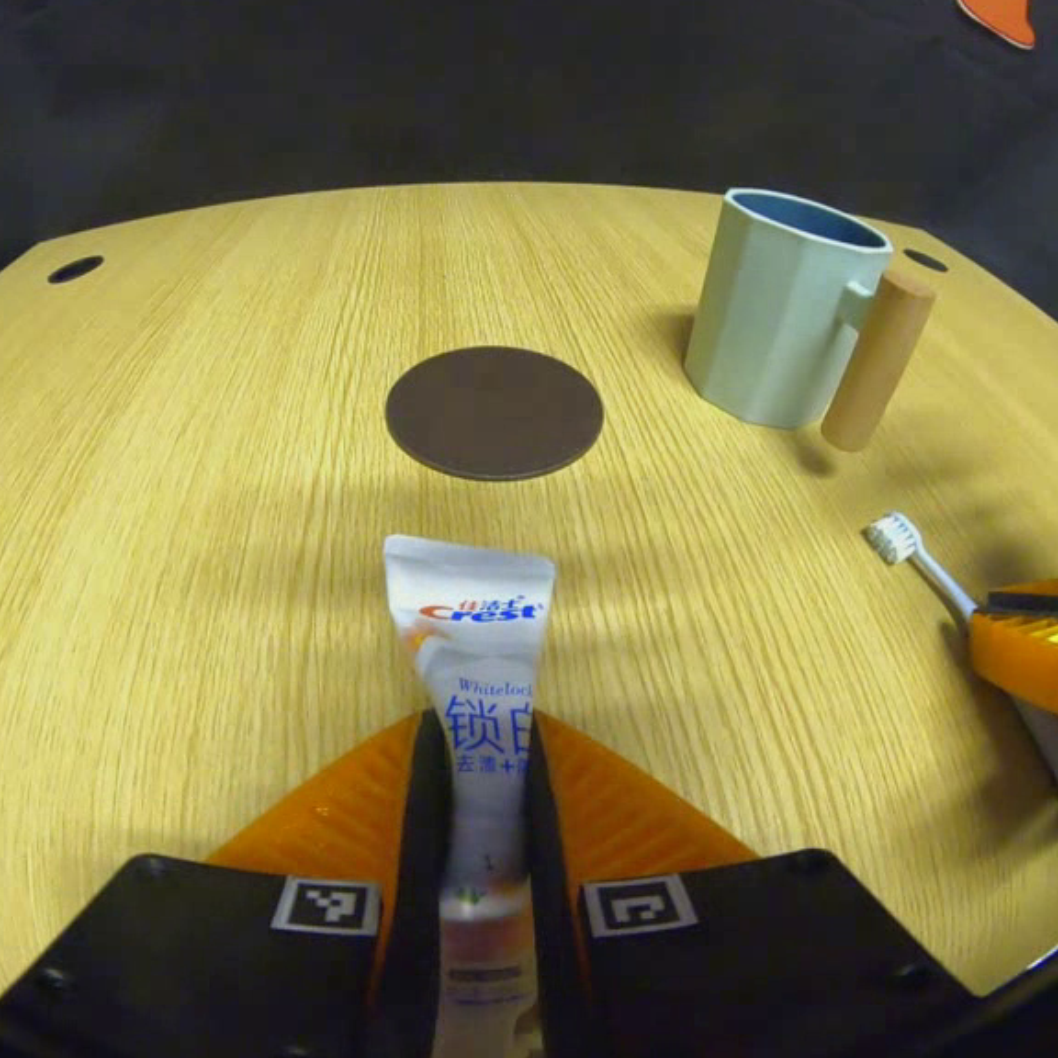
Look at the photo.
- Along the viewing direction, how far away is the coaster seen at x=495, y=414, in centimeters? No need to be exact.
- 23 centimeters
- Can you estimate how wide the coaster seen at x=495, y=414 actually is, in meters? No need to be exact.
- 0.09 meters
